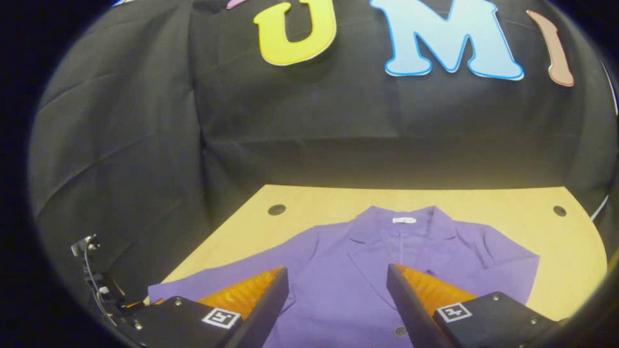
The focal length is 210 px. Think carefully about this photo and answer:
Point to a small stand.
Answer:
(93, 267)

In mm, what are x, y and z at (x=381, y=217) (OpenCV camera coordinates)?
(167, 116, 445)

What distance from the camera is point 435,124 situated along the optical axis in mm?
424

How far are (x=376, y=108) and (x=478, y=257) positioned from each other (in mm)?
458

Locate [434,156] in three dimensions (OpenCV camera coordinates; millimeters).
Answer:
(326, -54, 463)

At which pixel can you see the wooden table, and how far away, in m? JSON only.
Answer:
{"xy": [498, 210], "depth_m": 0.341}

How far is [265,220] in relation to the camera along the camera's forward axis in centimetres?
54.3

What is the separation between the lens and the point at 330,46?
18.00 inches

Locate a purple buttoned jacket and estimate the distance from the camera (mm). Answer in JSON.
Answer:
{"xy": [339, 311], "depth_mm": 243}

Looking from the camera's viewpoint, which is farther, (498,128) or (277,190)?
(277,190)

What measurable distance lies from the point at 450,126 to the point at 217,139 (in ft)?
2.725

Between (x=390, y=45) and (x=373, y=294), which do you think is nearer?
(x=373, y=294)

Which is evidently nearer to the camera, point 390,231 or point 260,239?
point 390,231

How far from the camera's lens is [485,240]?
27.5 cm

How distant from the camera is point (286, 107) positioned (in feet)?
1.945

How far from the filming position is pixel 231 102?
2.233 feet

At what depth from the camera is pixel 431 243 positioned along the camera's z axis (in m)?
0.335

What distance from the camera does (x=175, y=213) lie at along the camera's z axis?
803 mm

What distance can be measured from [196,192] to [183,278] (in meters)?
0.629

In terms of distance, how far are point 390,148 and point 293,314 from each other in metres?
0.487
